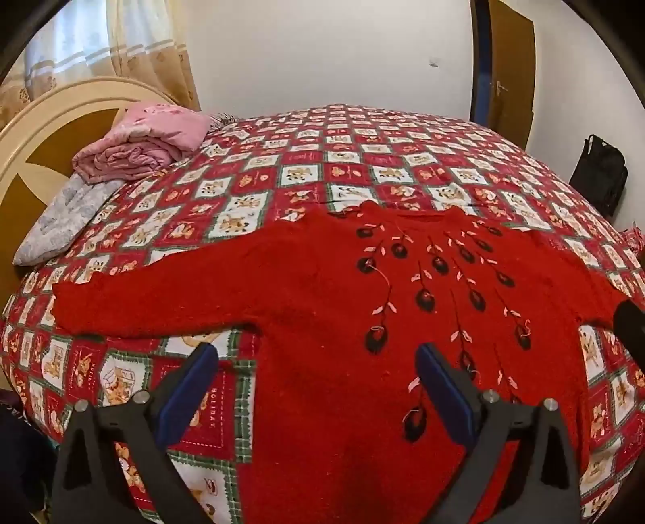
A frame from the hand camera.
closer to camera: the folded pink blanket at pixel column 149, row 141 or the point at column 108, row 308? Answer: The point at column 108, row 308
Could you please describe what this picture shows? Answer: A red long-sleeved sweater with dark leaf-like decorations is spread out on a bed with a red and white patterned cover, with two gripper arms in the foreground.
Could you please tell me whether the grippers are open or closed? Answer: Both appear open.
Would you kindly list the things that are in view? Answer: A bed with a patterned cover, a red sweater, a folded pink blanket, a pillow, curtains, a door, a black bag and two grippers.
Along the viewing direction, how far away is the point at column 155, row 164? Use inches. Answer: Roughly 25.3 inches
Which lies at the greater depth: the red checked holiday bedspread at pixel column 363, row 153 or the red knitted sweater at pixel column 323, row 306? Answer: The red checked holiday bedspread
